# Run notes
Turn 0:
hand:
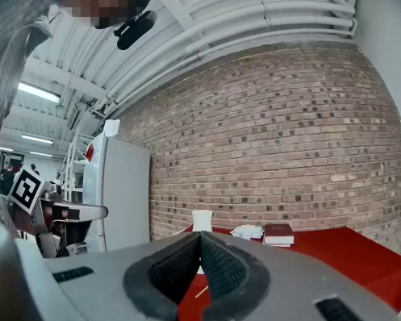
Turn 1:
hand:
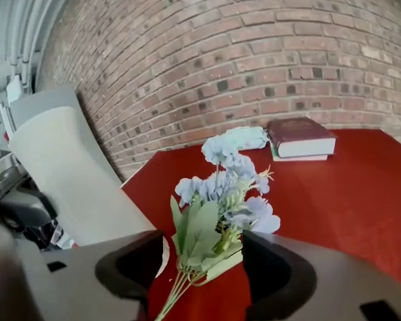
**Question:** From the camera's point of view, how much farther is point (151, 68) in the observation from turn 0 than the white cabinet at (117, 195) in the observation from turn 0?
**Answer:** approx. 44.6 cm

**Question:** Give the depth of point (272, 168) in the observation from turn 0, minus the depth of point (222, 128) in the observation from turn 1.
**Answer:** 25.2 cm

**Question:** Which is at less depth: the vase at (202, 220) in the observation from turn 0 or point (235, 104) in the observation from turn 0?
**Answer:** the vase at (202, 220) in the observation from turn 0

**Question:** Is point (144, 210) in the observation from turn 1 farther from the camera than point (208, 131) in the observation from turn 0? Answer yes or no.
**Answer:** no

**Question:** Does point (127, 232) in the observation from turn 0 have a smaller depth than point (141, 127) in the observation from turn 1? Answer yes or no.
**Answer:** no

